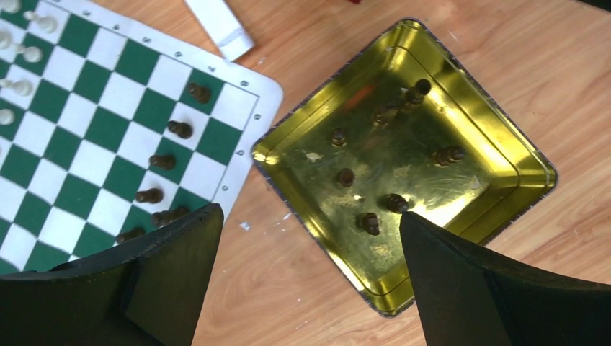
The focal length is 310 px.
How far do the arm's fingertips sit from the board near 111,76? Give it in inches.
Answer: The gap is 11.2 in.
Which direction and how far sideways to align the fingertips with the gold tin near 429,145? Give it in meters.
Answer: Roughly 0.106 m right.
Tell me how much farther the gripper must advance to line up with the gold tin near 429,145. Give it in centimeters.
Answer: 12.2 cm ahead.
